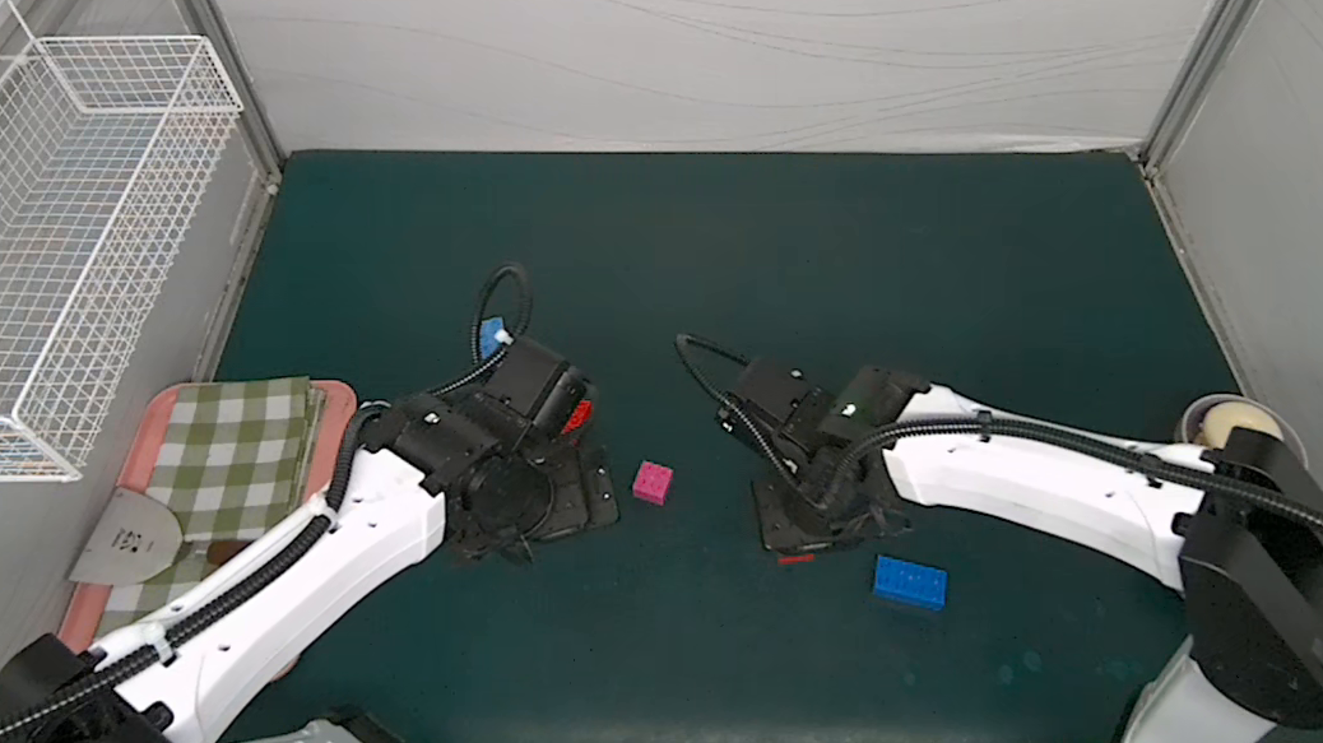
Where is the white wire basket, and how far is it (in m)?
(79, 171), 0.778 m
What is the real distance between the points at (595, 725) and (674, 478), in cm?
23.4
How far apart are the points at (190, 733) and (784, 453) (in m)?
0.39
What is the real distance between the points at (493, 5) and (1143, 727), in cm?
93.1
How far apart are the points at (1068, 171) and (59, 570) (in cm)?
122.9
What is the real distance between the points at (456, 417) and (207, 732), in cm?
21.4
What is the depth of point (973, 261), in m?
1.14
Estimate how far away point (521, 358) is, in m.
0.65
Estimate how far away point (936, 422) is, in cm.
58.7
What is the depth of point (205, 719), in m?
0.43
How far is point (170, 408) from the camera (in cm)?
98.1
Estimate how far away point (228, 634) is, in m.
0.45
